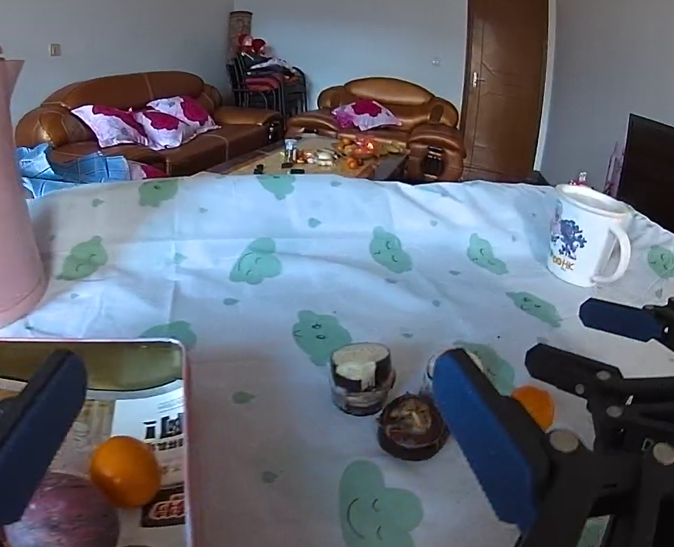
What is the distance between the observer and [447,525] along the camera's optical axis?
0.186m

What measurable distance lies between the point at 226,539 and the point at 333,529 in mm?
52

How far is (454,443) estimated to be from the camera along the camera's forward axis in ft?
0.776

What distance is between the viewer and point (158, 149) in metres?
2.266

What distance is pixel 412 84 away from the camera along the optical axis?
3.677m

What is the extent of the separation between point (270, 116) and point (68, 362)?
3651 mm

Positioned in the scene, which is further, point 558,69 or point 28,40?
point 558,69

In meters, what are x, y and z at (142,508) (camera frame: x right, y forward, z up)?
(-0.089, 0.168, -0.121)

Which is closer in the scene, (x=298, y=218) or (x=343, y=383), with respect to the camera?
(x=343, y=383)

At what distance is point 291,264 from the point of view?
1.337 feet

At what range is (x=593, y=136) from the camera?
278.0cm

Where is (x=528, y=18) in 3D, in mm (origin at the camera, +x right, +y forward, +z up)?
(2124, 3416, 2497)

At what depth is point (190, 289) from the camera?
35.6 centimetres

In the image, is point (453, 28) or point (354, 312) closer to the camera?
point (354, 312)

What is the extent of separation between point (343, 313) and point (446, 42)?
13.985 feet

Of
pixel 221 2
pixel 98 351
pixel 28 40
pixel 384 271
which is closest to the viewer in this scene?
pixel 98 351

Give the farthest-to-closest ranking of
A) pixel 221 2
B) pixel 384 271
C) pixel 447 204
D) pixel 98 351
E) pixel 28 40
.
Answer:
pixel 221 2
pixel 28 40
pixel 447 204
pixel 384 271
pixel 98 351

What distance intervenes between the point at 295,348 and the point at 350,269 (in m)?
0.129

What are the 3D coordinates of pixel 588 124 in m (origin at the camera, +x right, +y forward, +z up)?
(2.154, 2.872, 1.140)

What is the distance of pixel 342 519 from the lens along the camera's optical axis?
0.613 ft

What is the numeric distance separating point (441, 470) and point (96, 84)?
2997 millimetres

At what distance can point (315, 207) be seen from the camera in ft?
1.497

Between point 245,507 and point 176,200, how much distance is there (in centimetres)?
33.0
